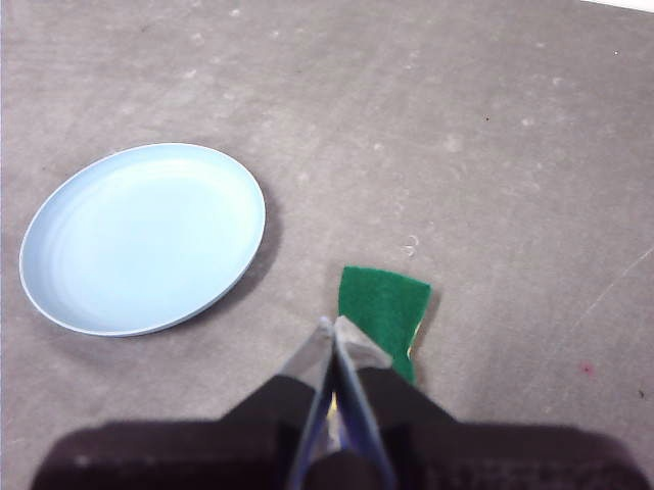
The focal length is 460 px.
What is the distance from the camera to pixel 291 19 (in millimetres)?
620

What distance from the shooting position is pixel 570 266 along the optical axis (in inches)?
15.12

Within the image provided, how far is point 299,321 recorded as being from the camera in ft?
1.19

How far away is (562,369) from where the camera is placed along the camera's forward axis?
0.34 metres

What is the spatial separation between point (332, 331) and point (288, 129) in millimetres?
402

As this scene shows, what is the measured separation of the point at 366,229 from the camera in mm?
414

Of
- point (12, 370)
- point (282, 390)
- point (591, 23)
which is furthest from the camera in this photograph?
point (591, 23)

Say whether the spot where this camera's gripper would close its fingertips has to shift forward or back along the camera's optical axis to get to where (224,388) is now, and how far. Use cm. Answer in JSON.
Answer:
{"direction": "forward", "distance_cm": 20.1}

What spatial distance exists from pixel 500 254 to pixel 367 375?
12.85 inches

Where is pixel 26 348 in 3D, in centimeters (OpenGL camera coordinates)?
(-23.8, -8.1, -35.6)

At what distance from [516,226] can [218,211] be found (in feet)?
0.88

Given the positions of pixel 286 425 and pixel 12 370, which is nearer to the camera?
pixel 286 425

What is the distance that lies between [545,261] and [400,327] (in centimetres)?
15.0

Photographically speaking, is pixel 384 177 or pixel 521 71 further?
pixel 521 71

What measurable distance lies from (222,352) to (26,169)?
0.30 m

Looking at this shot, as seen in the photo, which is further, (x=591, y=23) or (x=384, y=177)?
(x=591, y=23)

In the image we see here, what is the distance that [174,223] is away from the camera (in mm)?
414

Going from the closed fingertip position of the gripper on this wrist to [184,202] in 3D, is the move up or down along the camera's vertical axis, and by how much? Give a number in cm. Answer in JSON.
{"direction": "up", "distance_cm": 6.4}

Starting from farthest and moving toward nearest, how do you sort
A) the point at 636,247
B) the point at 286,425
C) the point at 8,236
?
the point at 8,236, the point at 636,247, the point at 286,425

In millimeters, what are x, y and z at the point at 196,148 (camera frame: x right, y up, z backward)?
(-132, 91, -442)

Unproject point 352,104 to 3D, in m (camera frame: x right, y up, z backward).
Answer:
(0.019, 0.155, -0.514)

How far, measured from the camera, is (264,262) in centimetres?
39.6

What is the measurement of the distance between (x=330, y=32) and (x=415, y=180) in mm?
276

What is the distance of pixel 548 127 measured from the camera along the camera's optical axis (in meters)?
0.48

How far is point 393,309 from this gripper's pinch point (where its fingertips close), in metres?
0.20

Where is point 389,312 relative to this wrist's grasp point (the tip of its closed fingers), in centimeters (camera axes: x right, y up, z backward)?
(3.9, -2.4, -19.4)

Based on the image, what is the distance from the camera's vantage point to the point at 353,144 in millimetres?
478
